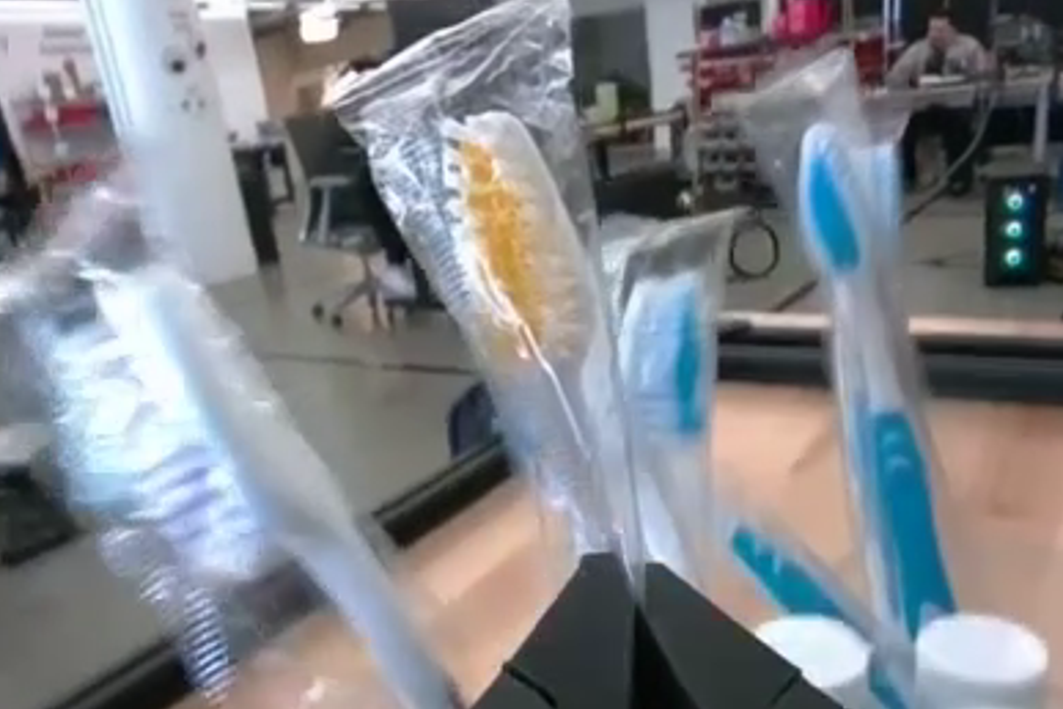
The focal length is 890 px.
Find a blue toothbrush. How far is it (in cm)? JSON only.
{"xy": [894, 490], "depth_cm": 20.9}
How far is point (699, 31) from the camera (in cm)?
498.9
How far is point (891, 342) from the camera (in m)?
0.199
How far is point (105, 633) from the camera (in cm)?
206.0
